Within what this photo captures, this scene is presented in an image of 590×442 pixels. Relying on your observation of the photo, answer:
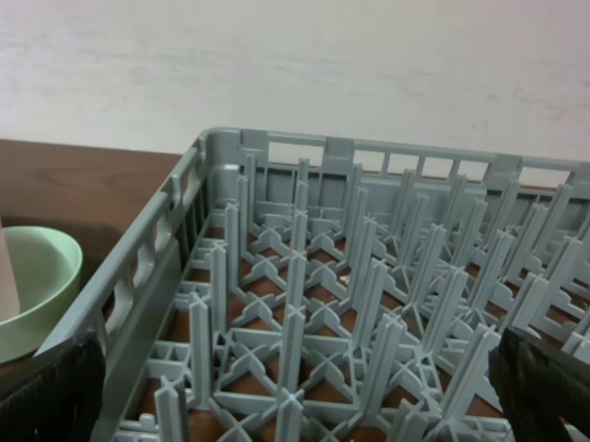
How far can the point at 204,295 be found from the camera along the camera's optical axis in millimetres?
335

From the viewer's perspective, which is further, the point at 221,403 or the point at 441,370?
the point at 441,370

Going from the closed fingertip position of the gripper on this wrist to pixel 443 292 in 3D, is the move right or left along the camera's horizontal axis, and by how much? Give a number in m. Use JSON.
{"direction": "right", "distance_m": 0.103}

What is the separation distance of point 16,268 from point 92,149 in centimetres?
33.2

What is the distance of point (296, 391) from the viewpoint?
10.22 inches

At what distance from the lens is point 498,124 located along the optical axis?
0.576m

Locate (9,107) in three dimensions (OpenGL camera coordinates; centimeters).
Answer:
(-43.1, 17.2, -59.1)

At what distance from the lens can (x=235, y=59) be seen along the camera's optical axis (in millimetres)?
547

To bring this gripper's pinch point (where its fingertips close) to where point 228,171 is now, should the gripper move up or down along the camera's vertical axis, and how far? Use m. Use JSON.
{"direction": "up", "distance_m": 0.091}

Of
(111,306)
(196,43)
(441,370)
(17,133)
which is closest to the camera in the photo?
(111,306)

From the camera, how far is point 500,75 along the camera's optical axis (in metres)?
0.543

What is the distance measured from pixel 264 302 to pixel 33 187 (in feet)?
1.204

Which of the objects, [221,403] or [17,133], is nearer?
[221,403]

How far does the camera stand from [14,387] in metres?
0.068

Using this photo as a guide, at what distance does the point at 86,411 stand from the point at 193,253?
29.0cm

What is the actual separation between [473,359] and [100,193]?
45.5 centimetres

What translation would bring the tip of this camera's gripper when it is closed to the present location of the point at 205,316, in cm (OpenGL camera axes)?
(-4.9, -1.9, -12.9)

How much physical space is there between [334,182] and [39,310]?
0.313 meters

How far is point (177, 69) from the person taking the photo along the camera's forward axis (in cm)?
55.6

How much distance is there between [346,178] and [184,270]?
211 millimetres

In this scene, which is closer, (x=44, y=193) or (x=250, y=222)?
(x=250, y=222)

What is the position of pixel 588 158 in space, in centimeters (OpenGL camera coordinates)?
(43.9, 9.3, -59.6)

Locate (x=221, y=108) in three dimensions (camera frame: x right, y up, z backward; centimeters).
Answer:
(-10.7, 16.4, -58.1)

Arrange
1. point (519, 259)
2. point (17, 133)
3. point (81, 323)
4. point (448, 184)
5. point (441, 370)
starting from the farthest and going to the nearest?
point (17, 133), point (448, 184), point (519, 259), point (441, 370), point (81, 323)

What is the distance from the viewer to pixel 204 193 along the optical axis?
0.425m

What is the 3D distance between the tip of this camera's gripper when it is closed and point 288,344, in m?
0.153

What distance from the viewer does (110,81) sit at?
0.568 meters
